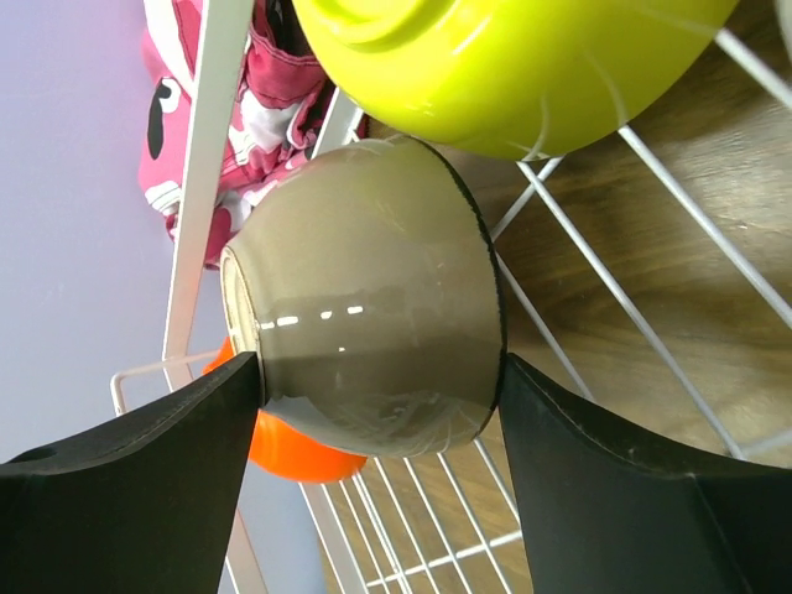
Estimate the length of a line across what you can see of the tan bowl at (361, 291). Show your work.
Physical span ≈ 9.2 cm
Opposite edges: (339, 149), (386, 455)
Span in pixels = sqrt((386 - 339)^2 + (455 - 149)^2) = 310 px
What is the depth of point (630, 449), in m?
0.07
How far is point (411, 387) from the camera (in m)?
0.13
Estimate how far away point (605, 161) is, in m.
0.17
